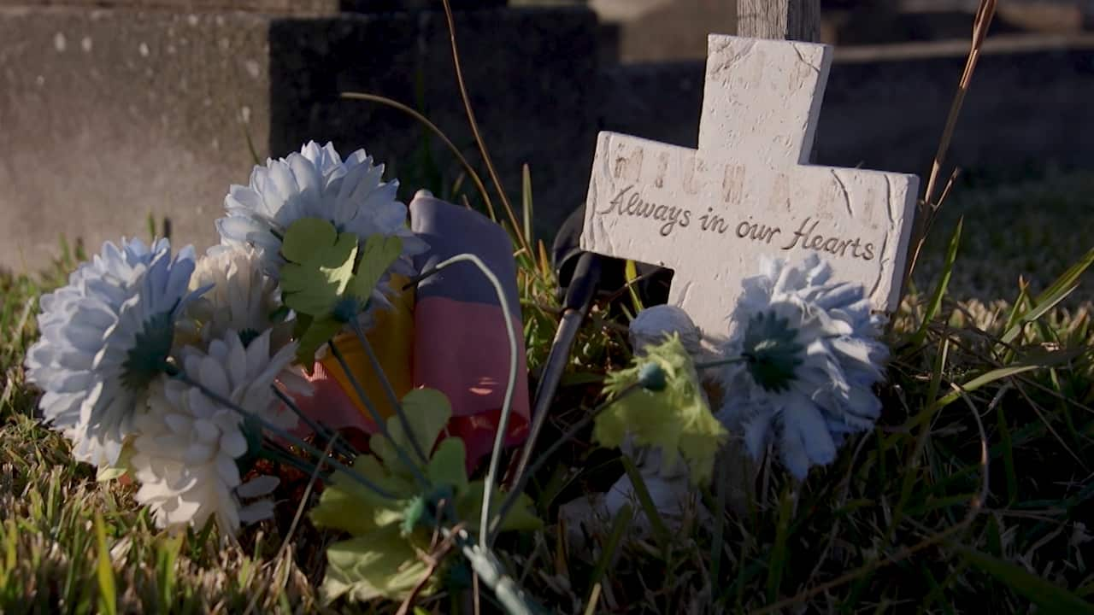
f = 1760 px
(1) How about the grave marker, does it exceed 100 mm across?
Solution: Yes
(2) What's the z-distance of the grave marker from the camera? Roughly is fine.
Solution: 1146 mm
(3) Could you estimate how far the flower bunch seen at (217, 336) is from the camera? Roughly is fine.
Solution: 1061 mm
